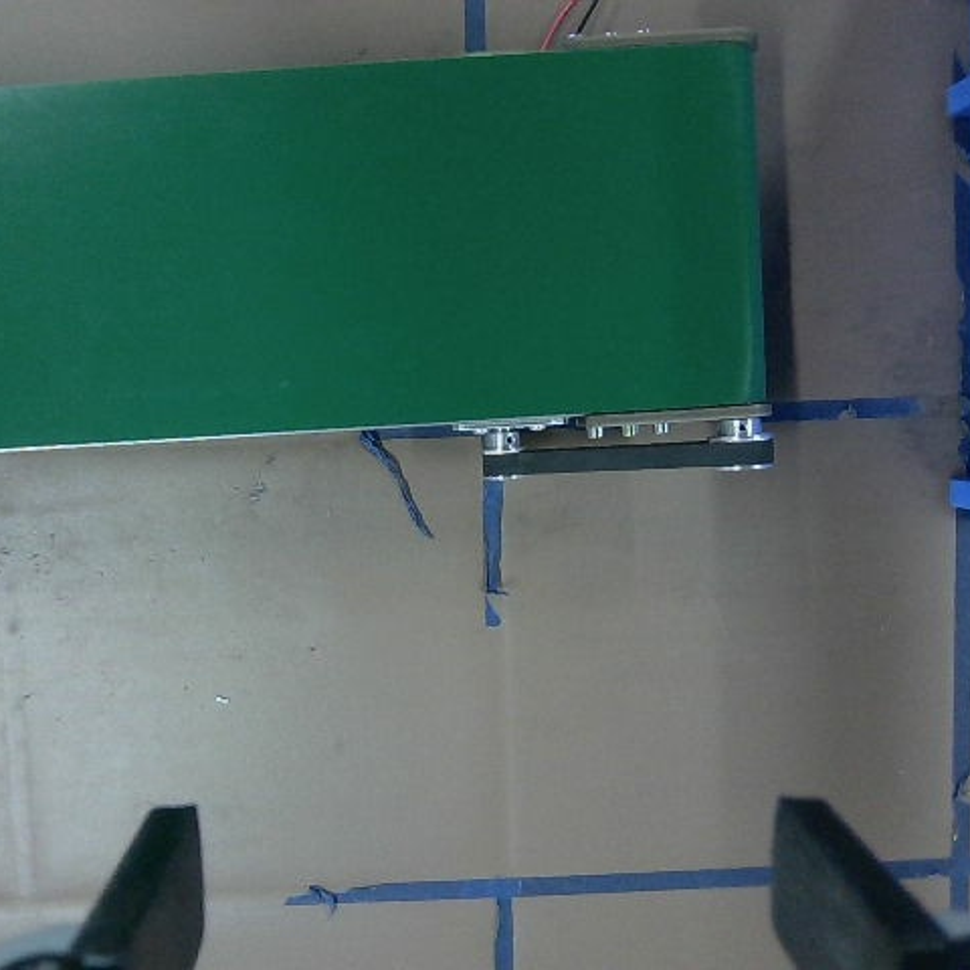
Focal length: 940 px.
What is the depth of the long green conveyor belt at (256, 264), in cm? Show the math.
Real size ≈ 14.8 cm
Edge pixels: (244, 73), (267, 432)
Apparent size = √((267 − 244)² + (432 − 73)²) = 360 px
Depth = focal length × real size ÷ apparent size = 940 × 14.8 ÷ 360 = 38.6 cm
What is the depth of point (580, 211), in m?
0.39
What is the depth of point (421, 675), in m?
0.48
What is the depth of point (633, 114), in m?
0.39
